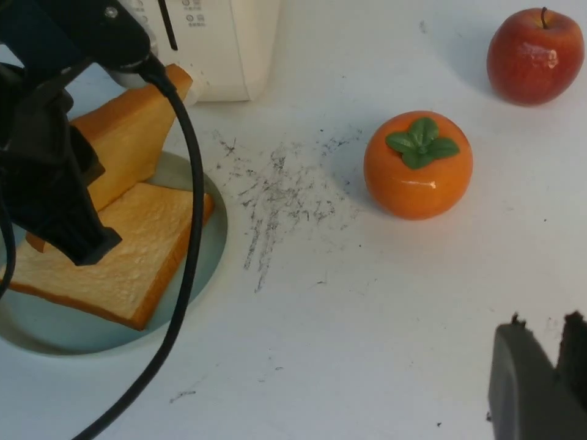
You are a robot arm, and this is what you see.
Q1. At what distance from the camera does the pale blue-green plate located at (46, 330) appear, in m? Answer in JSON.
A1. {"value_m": 0.404}

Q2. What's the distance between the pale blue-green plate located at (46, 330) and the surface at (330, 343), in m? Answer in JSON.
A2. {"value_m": 0.201}

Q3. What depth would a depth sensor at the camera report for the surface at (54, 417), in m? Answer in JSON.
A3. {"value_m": 0.369}

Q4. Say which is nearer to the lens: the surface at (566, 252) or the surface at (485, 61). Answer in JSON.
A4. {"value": "surface at (566, 252)"}

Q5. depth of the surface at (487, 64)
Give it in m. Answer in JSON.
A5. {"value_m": 0.511}

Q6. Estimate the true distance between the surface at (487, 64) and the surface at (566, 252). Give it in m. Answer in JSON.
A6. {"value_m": 0.194}

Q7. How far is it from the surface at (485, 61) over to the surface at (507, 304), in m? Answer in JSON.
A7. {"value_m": 0.281}

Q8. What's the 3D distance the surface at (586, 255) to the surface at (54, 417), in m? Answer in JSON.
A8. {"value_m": 0.398}

